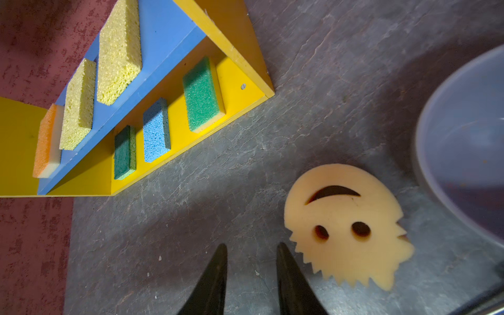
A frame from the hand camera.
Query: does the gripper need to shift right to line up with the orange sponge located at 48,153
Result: Nope.
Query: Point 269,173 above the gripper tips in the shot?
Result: Yep.
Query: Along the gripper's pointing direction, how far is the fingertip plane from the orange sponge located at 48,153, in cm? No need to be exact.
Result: Approx. 21 centimeters.
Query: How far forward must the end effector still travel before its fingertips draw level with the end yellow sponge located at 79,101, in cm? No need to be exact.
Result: Approx. 20 centimeters.
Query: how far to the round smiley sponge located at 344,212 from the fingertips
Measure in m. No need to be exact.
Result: Approx. 0.11 meters.
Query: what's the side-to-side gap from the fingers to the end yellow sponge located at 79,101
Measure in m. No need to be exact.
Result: Left: 0.24 meters.
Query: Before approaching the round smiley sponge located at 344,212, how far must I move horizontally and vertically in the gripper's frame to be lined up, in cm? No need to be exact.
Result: Right: 9 centimeters; down: 3 centimeters.
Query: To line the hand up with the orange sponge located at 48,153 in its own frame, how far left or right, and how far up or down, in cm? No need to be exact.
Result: Left: 34 centimeters; down: 5 centimeters.
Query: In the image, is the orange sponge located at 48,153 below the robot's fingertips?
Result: Nope.
